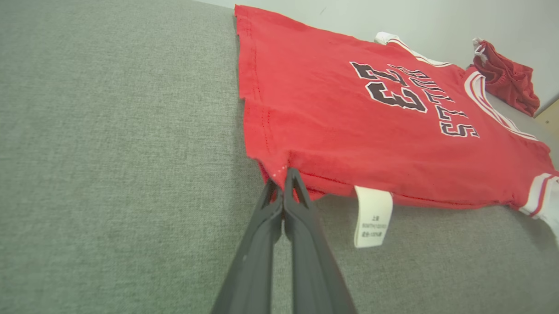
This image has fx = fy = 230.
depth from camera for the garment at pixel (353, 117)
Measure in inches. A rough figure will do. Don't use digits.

nine inches

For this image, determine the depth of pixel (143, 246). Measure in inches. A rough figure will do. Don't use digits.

five inches

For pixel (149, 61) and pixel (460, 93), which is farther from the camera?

pixel (460, 93)

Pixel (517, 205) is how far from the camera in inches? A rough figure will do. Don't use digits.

nine inches

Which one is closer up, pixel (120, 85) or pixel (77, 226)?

pixel (77, 226)

